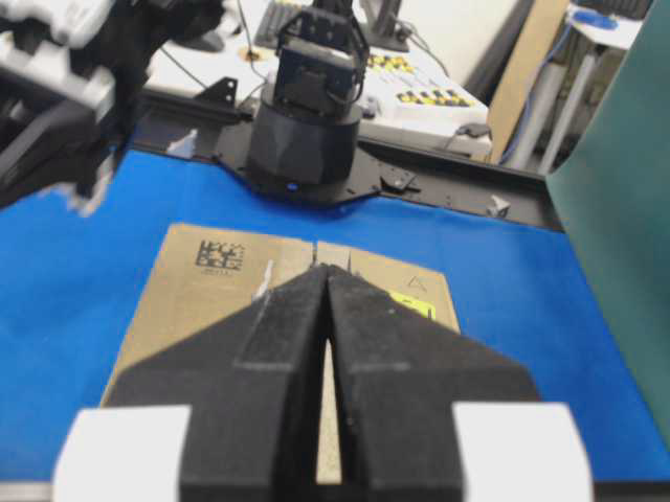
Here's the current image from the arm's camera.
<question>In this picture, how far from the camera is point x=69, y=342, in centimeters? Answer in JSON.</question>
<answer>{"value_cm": 51.7}</answer>
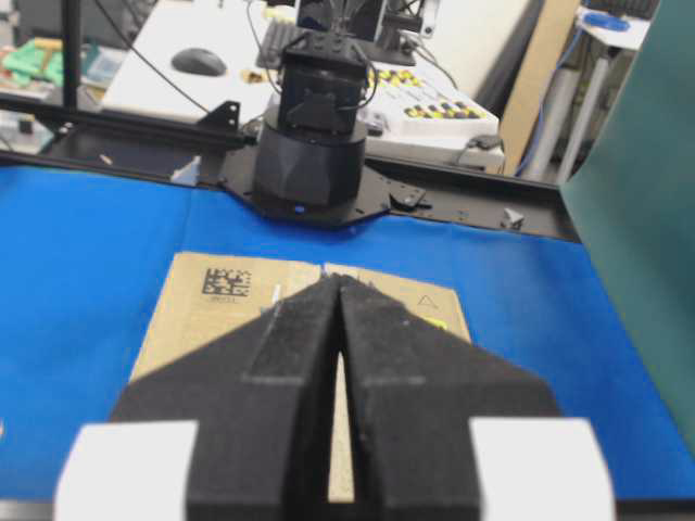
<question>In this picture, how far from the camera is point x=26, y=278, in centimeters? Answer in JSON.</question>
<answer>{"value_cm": 62.2}</answer>
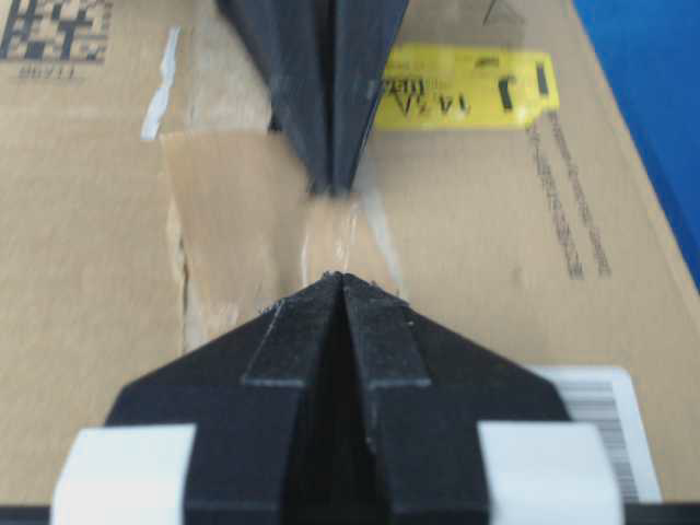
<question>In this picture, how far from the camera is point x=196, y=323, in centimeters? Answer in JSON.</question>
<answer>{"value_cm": 16.4}</answer>
